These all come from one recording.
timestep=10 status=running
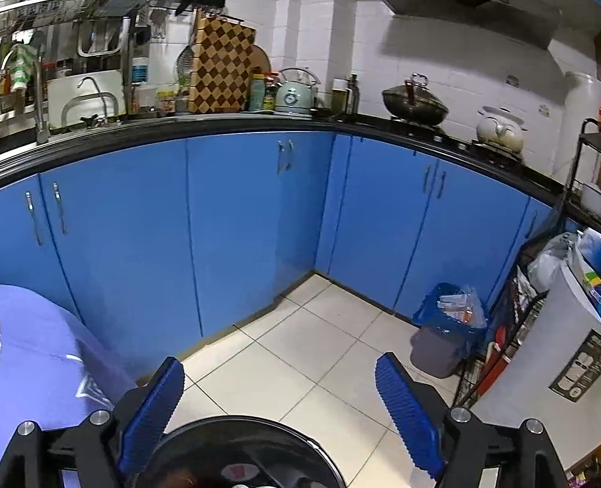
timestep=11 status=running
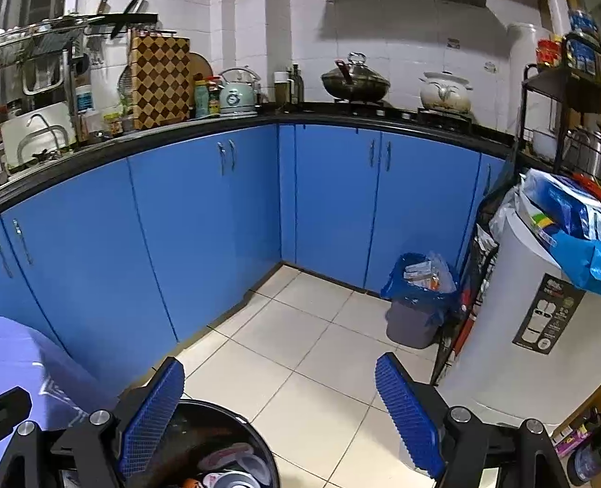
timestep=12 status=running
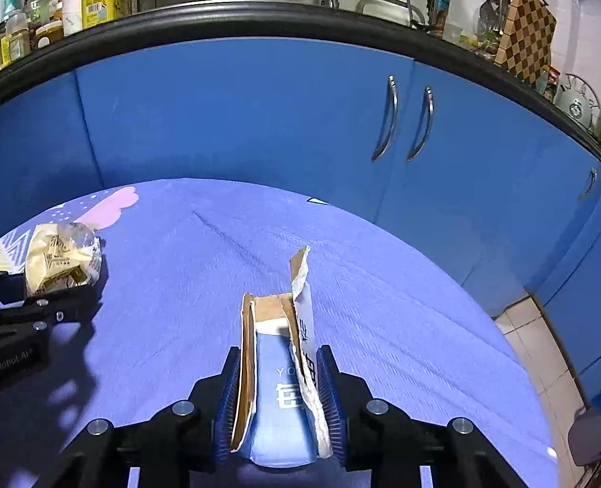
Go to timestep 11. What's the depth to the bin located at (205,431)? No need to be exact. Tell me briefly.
That's 31 centimetres.

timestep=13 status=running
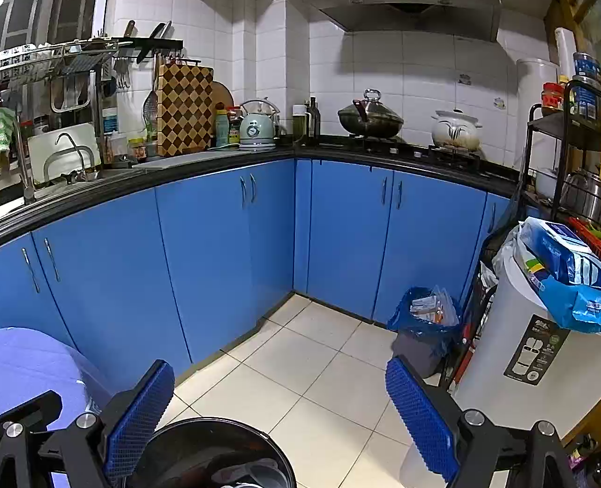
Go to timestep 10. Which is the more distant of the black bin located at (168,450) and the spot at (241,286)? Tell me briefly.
The spot at (241,286), it's more distant.

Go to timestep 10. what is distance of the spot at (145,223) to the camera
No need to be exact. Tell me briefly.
63 centimetres from the camera.

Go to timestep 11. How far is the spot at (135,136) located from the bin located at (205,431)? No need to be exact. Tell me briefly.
Best guess: 78 centimetres.

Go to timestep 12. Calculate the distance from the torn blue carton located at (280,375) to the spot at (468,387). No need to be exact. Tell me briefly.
My estimate is 13 centimetres.

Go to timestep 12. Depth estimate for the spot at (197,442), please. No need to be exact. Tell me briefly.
Its depth is about 6 centimetres.

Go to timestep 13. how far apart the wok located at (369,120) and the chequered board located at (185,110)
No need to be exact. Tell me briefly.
~81 centimetres

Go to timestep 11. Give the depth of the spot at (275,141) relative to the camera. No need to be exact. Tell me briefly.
Close to 119 centimetres.

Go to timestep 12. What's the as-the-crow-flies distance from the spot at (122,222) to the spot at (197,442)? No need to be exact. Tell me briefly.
Just about 21 centimetres.

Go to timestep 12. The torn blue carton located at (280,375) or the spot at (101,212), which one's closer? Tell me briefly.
The torn blue carton located at (280,375) is closer to the camera.

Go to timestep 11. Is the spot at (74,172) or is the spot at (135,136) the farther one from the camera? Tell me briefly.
The more distant is the spot at (135,136).

